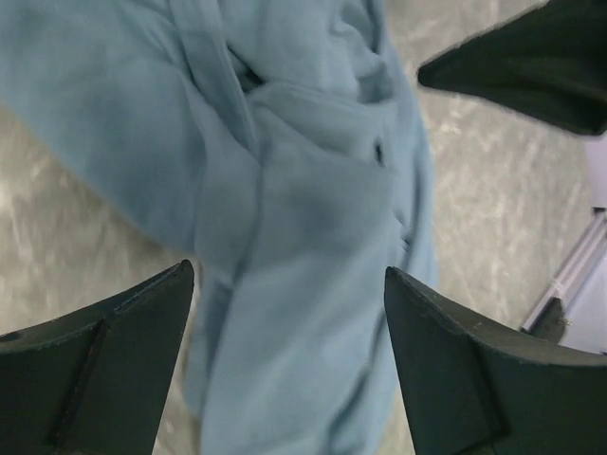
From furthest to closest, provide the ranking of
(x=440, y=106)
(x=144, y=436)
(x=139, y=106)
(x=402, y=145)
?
1. (x=440, y=106)
2. (x=402, y=145)
3. (x=139, y=106)
4. (x=144, y=436)

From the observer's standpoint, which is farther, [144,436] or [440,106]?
[440,106]

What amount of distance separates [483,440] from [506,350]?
0.060 feet

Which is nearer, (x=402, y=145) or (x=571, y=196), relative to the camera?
(x=402, y=145)

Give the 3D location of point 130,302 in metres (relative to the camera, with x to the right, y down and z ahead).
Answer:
(-0.047, 0.020, 0.100)

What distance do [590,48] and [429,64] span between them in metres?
0.058

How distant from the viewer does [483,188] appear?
376 mm

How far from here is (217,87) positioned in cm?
19.7

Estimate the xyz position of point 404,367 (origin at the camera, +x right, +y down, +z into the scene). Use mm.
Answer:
(33, 44, 118)

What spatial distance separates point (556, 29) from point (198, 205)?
6.82 inches

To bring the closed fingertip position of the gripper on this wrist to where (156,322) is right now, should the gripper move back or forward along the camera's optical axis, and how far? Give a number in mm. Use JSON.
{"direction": "back", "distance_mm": 36}

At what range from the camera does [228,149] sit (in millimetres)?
203

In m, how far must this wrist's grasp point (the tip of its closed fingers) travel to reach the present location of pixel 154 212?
0.093

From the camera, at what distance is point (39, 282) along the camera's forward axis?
0.175 meters

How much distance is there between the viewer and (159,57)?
19.1cm

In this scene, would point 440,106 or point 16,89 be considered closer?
point 16,89

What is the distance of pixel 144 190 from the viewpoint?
0.641 ft

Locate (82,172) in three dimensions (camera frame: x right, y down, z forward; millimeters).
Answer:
(-106, -28, 179)

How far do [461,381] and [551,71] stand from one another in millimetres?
130

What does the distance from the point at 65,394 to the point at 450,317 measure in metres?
0.086

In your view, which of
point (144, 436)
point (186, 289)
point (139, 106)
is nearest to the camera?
point (144, 436)

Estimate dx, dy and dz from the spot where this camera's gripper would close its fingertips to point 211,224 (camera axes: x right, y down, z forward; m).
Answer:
(-0.044, -0.021, 0.056)

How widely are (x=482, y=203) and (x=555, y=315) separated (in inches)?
9.67

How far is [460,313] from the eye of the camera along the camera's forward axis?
0.311ft

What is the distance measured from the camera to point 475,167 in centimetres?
36.4

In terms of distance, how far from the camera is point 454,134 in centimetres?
33.9

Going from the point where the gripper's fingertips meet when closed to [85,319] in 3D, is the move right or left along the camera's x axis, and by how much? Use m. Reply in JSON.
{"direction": "left", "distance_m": 0.046}
